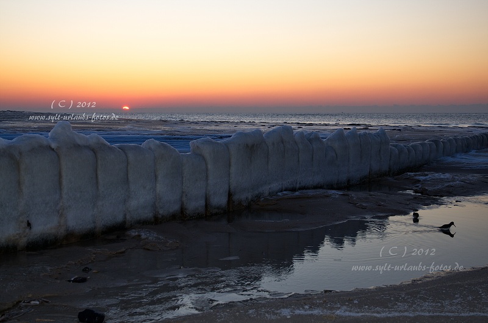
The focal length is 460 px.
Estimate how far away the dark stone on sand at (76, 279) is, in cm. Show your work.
Opposite edges: (67, 280), (87, 280)
Physical size ≈ 18.4 cm
Apparent size = 87 - 67 = 20 px
Distance = focal length × physical size / apparent size = 460 × 18.4 / 20 = 423.2 cm
